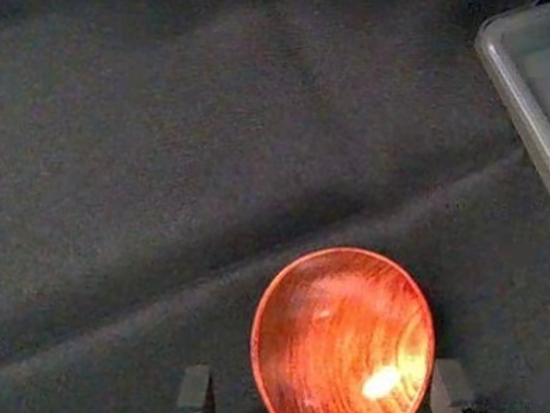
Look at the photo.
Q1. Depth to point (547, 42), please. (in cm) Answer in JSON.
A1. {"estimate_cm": 22.6}

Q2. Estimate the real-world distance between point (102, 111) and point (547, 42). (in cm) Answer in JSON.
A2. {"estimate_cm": 19.5}

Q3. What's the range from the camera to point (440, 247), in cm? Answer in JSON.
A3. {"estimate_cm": 21.9}

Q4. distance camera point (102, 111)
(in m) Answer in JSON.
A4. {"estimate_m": 0.245}

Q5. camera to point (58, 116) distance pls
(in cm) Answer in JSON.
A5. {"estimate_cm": 24.5}

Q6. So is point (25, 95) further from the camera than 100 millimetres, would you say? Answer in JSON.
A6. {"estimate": true}

